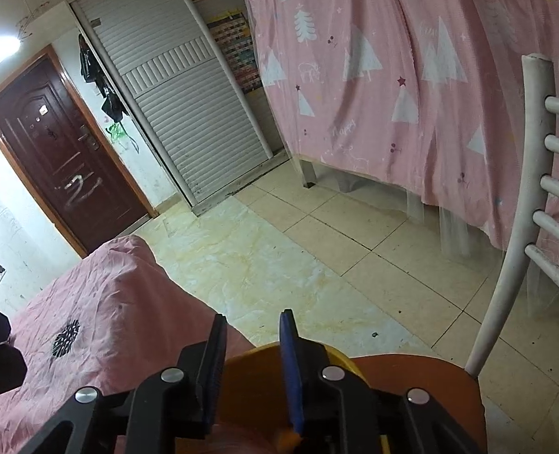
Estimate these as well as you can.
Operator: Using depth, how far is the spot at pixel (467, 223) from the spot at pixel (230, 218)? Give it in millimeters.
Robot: 1460 millimeters.
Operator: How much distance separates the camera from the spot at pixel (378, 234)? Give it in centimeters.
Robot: 126.1 centimeters.
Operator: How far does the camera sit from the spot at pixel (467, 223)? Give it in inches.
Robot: 32.8 inches.
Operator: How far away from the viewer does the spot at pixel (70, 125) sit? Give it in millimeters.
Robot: 1868 millimeters.
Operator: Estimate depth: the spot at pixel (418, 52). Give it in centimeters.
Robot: 73.8 centimeters.
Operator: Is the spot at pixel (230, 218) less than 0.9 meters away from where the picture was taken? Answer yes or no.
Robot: No.
